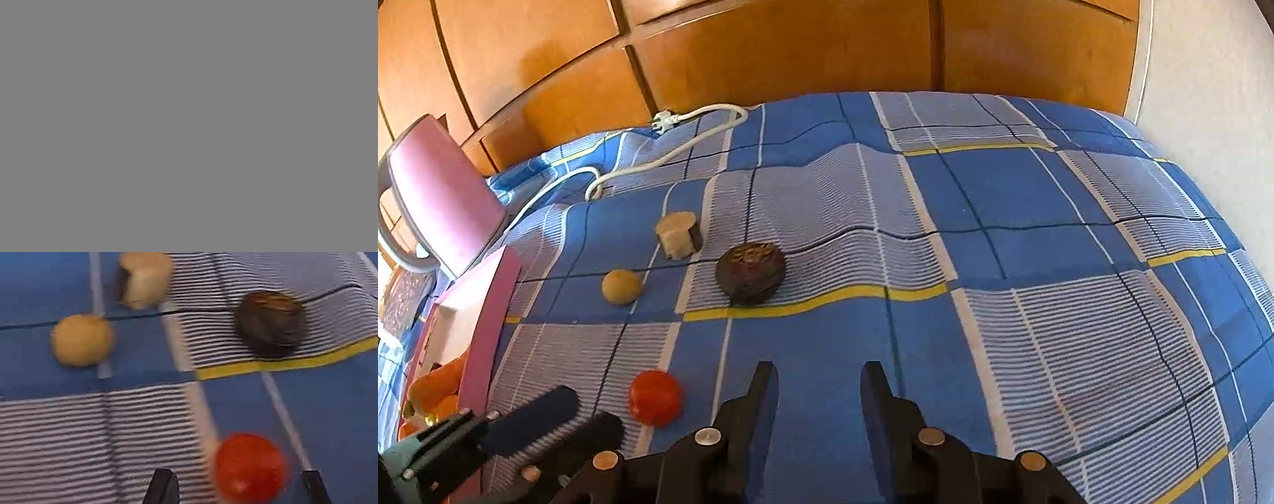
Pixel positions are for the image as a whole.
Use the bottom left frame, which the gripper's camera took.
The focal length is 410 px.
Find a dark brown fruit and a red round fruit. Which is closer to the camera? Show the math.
Dark brown fruit: at (270, 323), depth ≈ 20.8 cm
Red round fruit: at (250, 468), depth ≈ 14.8 cm
Compare the depths: 14.8 < 20.8
Closer to the camera: red round fruit
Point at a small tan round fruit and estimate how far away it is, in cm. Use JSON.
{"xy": [82, 339], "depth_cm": 18.1}
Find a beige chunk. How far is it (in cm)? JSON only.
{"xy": [142, 277], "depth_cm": 21.3}
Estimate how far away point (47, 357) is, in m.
0.190
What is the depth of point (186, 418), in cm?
18.3
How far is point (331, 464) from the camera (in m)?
0.177
